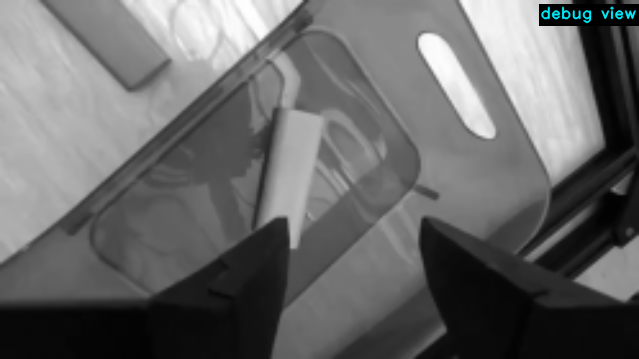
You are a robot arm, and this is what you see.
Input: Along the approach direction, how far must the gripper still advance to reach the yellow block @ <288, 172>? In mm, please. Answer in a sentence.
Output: It's 69 millimeters.
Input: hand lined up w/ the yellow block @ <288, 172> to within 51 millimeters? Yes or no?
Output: yes
